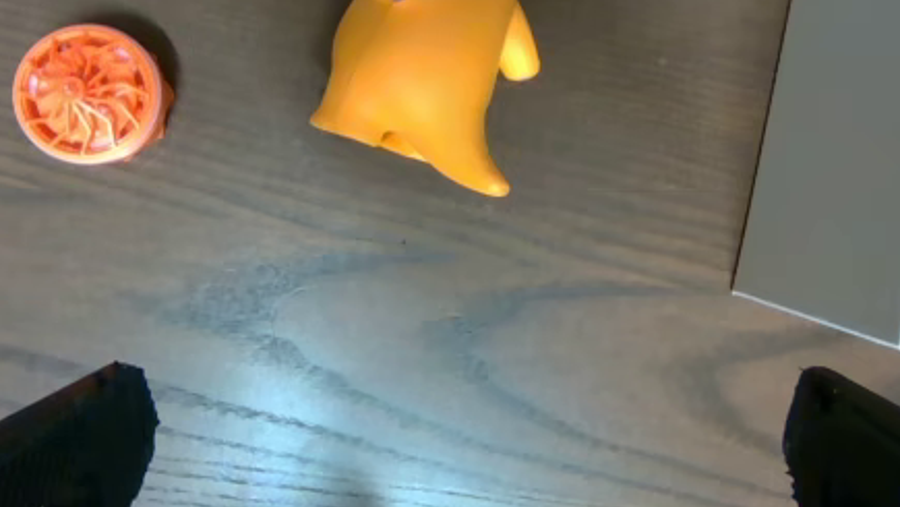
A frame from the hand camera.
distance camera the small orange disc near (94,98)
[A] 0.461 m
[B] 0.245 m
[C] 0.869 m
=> [B]
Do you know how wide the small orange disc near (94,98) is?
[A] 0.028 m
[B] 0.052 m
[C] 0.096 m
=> [B]
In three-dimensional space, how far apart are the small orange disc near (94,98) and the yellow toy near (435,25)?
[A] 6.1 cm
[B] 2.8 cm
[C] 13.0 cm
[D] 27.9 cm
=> [C]
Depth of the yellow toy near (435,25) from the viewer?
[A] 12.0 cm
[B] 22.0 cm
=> [B]
